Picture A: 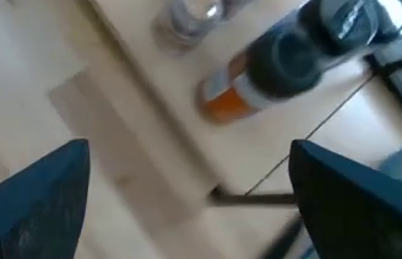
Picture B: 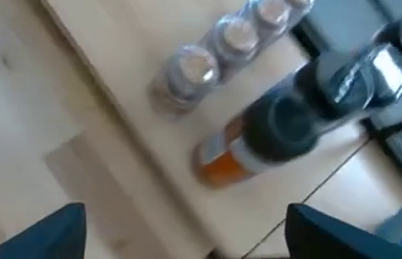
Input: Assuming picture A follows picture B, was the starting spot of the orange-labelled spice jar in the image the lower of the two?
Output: yes
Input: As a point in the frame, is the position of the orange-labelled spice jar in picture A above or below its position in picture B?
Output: above
